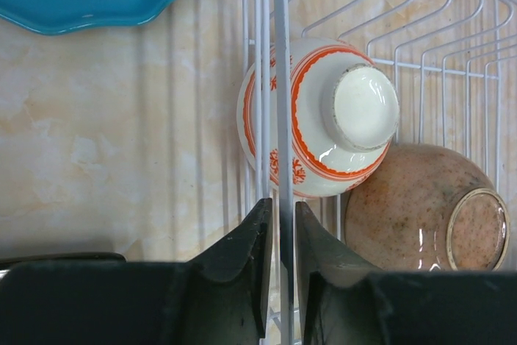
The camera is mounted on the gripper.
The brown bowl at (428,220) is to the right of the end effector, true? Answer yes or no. Yes.
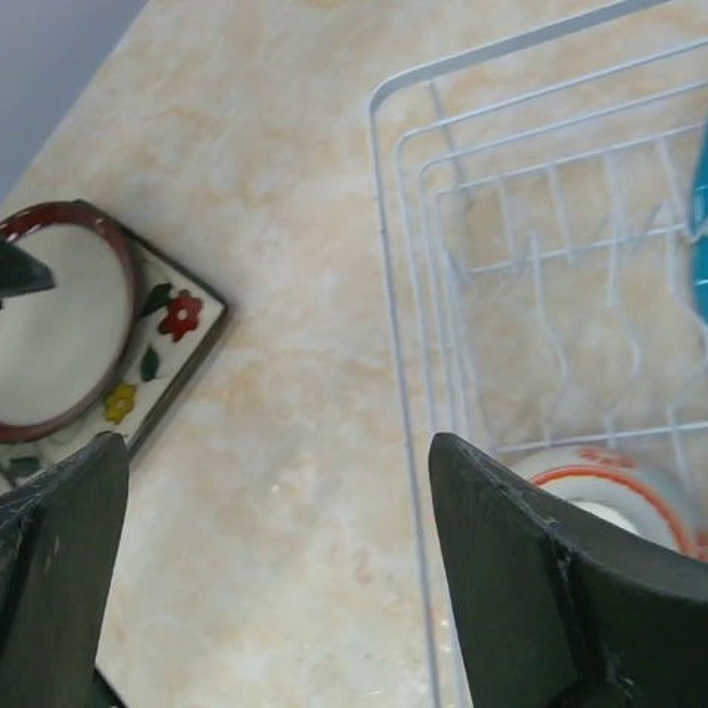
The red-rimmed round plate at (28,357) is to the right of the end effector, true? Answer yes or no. No.
